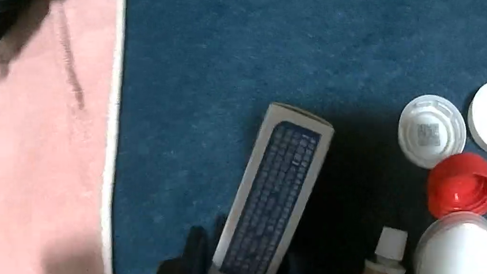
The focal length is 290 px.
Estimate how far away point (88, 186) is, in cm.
19.0
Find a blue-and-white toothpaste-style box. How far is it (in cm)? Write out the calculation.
Position in the image: (283, 170)
Endpoints: (219, 237), (281, 261)
Apparent size = √((281 − 219)² + (261 − 237)²) = 66 px
Real size ≈ 2.6 cm
Distance from the camera = focal length × real size / apparent size = 290 × 2.6 / 66 = 11.4 cm
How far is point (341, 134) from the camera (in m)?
0.127
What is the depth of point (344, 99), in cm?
12.8
